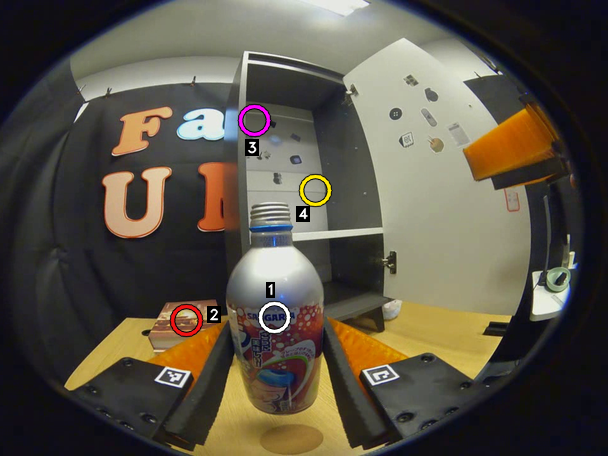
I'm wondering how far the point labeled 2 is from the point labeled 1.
Approx. 0.411 metres.
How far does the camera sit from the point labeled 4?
Approx. 0.701 metres.
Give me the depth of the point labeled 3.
Approx. 0.643 metres.
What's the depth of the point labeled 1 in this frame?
Approx. 0.096 metres.
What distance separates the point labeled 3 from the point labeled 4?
Approx. 0.379 metres.
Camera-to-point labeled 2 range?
Approx. 0.362 metres.
